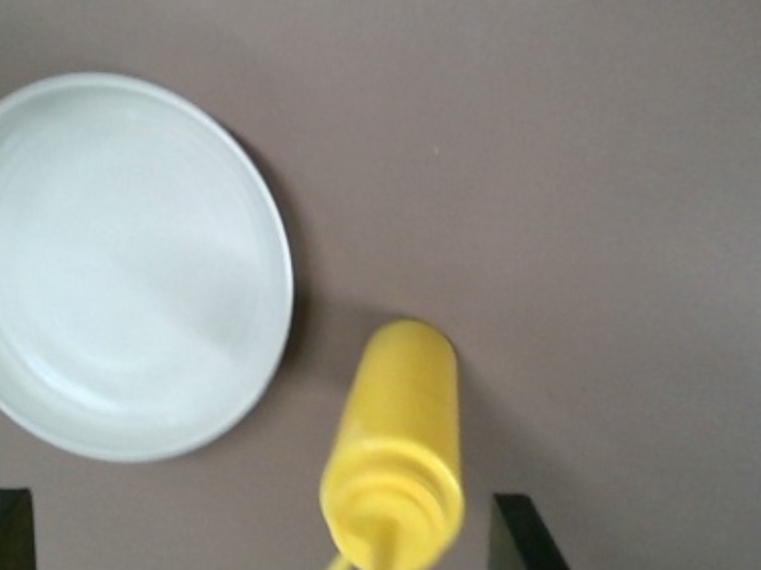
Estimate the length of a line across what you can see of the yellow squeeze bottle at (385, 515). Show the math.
Real size ~ 4.6 cm
Edges: (319, 492), (452, 539)
Size in the image = sqrt((452 - 319)**2 + (539 - 492)**2) = 141 px
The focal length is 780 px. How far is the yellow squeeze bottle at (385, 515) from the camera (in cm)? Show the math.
Distance = focal length * real size / size in the image = 780 * 4.6 / 141 = 25.4 cm
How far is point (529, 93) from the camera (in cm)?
36.0
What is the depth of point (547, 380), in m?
0.380
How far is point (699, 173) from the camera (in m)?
0.351
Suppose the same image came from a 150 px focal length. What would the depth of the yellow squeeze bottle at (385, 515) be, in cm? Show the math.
Distance = focal length * real size / size in the image = 150 * 4.6 / 141 = 4.9 cm
